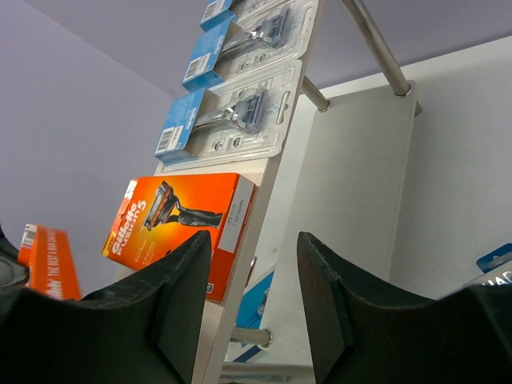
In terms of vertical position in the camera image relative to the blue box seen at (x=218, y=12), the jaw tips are further down.
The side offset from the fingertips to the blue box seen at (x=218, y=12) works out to 1.8 inches to the left.
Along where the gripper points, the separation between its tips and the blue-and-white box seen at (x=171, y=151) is 7.2 inches.
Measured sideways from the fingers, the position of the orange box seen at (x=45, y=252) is 6.1 inches to the left.
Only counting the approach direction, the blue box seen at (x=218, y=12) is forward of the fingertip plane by 14.7 inches.
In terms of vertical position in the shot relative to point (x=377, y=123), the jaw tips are further down.
